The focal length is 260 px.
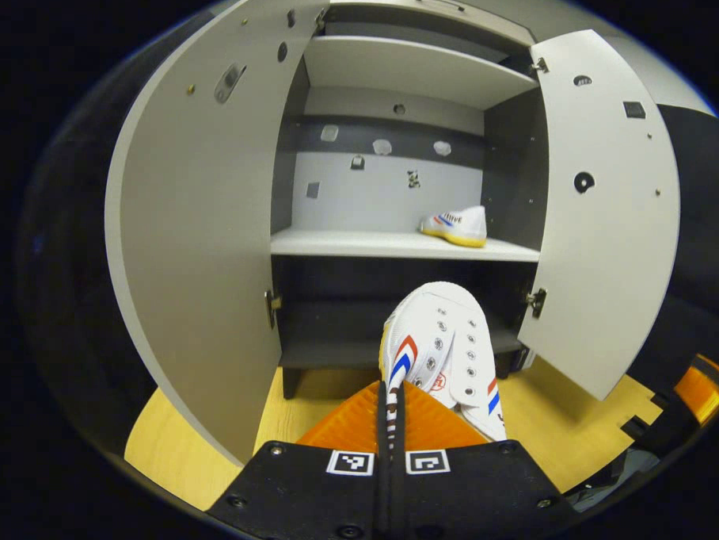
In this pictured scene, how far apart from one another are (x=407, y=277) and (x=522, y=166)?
0.39 m

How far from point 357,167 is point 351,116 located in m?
0.15

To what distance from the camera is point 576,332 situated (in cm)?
26.5

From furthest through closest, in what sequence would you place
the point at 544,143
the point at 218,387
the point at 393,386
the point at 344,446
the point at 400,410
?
the point at 544,143
the point at 218,387
the point at 393,386
the point at 400,410
the point at 344,446

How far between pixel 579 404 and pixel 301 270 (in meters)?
0.69

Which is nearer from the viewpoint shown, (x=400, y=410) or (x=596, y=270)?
(x=400, y=410)

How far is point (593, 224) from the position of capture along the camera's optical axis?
0.24m

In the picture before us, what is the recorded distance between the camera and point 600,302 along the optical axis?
8.93 inches

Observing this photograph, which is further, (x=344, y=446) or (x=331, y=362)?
(x=331, y=362)

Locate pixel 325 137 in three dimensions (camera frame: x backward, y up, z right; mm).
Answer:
(-512, 347, -89)

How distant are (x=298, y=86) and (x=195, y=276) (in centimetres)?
45.3

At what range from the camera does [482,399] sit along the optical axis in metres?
0.13

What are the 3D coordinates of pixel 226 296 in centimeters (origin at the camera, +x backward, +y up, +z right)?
(-20.0, -2.6, -11.7)

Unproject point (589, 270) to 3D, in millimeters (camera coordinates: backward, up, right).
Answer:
(-250, 0, 326)

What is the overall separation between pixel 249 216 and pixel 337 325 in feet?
0.95

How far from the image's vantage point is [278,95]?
22.9 cm

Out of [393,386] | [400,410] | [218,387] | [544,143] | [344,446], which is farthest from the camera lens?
[544,143]

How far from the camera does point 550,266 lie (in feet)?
1.10

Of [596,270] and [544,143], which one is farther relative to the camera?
[544,143]

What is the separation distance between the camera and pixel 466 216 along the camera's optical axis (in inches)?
14.11

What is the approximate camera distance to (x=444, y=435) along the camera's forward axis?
7.9cm

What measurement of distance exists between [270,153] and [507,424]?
0.58 meters

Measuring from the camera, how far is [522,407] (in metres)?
0.33
